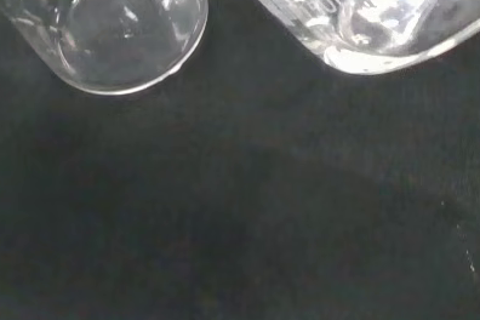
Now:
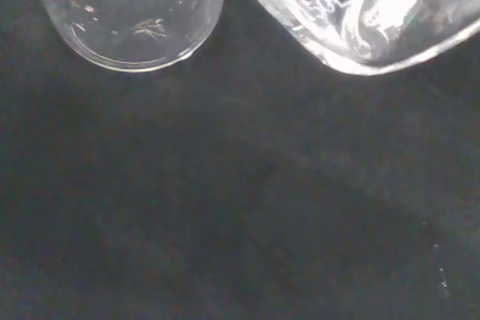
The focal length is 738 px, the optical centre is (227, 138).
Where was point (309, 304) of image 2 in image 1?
[322, 306]
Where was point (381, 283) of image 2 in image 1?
[399, 274]
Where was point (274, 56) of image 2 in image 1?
[265, 55]
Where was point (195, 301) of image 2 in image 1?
[200, 315]
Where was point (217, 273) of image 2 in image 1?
[221, 284]
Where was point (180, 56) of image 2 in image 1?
[169, 70]
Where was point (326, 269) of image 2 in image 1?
[337, 266]
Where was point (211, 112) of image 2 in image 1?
[204, 120]
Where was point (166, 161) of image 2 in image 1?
[162, 176]
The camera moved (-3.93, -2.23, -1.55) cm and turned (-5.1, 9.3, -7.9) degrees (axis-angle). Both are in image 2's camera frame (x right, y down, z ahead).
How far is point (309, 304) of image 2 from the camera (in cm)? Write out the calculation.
Same point in image 1: (322, 306)
Lens distortion: small
Without the rotation = (322, 306) rotated by (5.1, -9.3, 7.9) degrees = (182, 240)
Parallax in x = 182 - 309 = -127 px
Pixels from centre = 182 - 227 = -45 px
Depth = (focal length * move right - pixels from centre * move ahead) / parallax = (738 * (-3.93) - (-45) * (-1.55)) / (-127) = (-2900.34 - 69.75) / (-127) = -2970.09 / (-127) = 23.4 cm
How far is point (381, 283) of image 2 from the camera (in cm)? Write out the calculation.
Same point in image 1: (399, 274)
Lens distortion: small
Without the rotation = (399, 274) rotated by (5.1, -9.3, 7.9) degrees = (260, 218)
Parallax in x = 260 - 381 = -121 px
Pixels from centre = 260 - 227 = 33 px
Depth = (focal length * move right - pixels from centre * move ahead) / parallax = (738 * (-3.93) - 33 * (-1.55)) / (-121) = (-2900.34 - (-51.15)) / (-121) = -2849.19 / (-121) = 23.5 cm
